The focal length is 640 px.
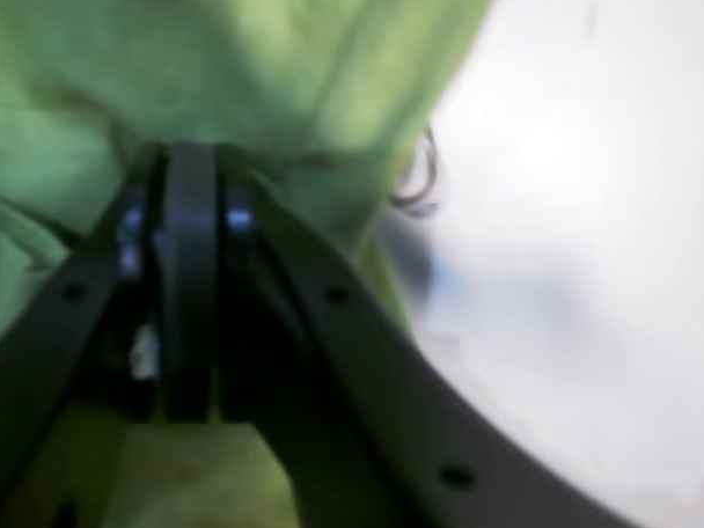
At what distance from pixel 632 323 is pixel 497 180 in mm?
40

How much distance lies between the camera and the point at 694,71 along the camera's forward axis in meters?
0.125

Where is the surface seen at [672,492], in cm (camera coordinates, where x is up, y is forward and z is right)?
(-4.8, 15.5, 6.5)

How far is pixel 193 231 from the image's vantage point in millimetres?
88

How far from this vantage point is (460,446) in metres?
0.065

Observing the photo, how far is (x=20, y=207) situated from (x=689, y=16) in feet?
0.412

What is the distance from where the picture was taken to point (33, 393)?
62 mm

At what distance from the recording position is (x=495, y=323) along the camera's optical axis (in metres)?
0.140

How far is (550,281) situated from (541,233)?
0.034 ft

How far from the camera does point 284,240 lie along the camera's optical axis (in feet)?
0.306

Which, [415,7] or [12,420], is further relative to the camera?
[415,7]

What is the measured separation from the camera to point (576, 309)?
0.457 ft

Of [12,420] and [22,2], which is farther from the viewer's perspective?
[22,2]

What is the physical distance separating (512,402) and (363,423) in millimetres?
86

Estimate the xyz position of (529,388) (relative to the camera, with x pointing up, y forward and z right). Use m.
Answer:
(-0.026, 0.145, 0.035)

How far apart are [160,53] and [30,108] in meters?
0.029

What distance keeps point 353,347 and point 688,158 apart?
85 millimetres

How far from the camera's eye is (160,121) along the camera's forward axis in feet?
0.377

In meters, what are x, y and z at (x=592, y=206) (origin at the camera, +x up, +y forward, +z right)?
(0.011, 0.132, 0.043)

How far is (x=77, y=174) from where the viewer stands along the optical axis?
0.385 ft

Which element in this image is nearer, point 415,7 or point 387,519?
point 387,519
